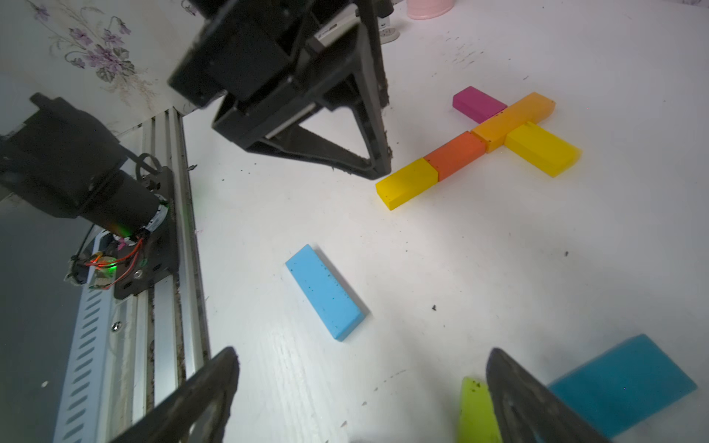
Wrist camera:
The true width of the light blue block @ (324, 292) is 2.8 cm.
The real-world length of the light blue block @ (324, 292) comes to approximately 8.6 cm.
